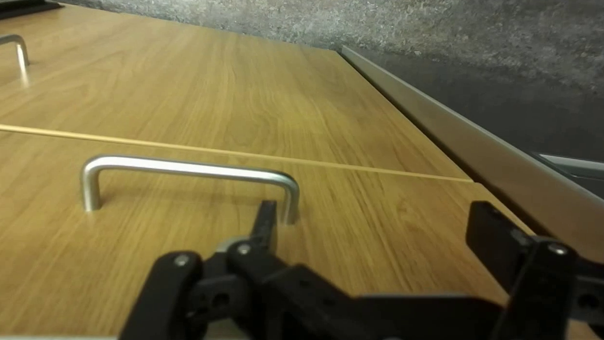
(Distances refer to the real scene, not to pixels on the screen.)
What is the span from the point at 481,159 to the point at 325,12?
0.66 meters

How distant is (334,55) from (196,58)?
12.76 inches

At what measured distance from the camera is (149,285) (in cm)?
9.8

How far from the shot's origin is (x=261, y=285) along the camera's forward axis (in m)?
0.10

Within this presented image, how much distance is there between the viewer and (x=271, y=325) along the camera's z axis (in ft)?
0.32

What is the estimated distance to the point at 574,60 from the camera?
995mm

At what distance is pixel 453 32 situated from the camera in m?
0.92

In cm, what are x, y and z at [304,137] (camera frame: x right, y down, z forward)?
(0.3, -3.2, 34.1)

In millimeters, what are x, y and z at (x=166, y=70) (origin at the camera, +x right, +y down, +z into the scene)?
(-169, -125, 445)

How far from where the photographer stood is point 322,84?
52.6cm

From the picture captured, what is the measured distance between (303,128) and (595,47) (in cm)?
106.5

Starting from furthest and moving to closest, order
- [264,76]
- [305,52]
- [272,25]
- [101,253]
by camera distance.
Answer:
[272,25], [305,52], [264,76], [101,253]

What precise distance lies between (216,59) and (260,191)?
1.213ft

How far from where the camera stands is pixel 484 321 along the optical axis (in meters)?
0.09

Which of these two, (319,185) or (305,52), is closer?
(319,185)

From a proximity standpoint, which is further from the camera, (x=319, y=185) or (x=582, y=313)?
(x=319, y=185)

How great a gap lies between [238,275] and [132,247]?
9.3 cm

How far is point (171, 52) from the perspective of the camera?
525 mm

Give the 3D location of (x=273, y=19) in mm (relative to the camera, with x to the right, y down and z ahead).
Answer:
(-68, -362, 852)

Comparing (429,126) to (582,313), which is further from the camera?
(429,126)

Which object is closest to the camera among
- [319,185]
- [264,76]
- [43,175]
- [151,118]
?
[43,175]

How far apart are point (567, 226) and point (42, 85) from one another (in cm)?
44.0

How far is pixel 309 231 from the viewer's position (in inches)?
8.42
